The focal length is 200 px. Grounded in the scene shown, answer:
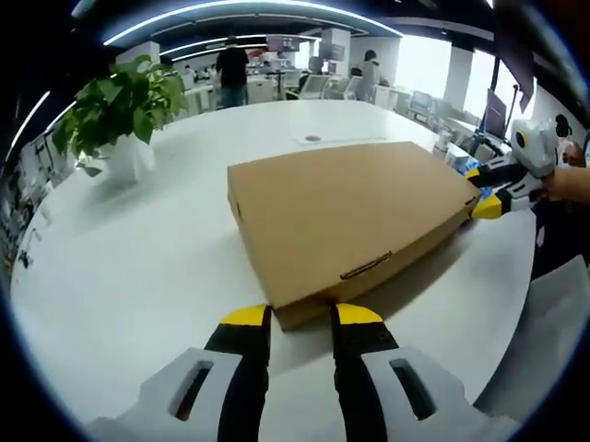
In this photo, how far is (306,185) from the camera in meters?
0.164

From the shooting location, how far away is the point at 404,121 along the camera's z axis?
77.9cm

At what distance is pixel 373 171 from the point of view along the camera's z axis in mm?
186

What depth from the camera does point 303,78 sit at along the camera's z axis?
205.5 centimetres

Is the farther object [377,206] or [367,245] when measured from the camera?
[377,206]

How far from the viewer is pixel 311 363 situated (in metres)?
0.137

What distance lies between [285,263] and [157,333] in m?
0.174

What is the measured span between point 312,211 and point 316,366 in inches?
5.32

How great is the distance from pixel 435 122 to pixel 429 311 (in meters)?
2.807

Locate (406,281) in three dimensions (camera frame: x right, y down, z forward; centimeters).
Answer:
(12.0, 7.2, 19.5)

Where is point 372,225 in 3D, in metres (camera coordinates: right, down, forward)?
(0.050, 0.004, 0.133)

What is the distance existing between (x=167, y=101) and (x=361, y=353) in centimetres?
53.9

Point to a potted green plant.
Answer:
[120, 116]

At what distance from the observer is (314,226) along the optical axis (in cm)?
13.0

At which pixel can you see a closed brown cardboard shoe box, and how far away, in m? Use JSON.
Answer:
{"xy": [346, 216], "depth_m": 0.138}

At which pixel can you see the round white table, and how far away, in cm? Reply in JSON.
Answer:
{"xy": [138, 266], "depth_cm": 18.9}

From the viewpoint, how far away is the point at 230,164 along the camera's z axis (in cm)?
37.4

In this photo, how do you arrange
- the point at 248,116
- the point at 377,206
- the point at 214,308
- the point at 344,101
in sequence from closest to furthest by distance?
the point at 377,206 → the point at 214,308 → the point at 248,116 → the point at 344,101

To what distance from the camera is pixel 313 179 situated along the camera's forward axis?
0.171 m

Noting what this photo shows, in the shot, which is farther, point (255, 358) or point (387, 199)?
point (387, 199)
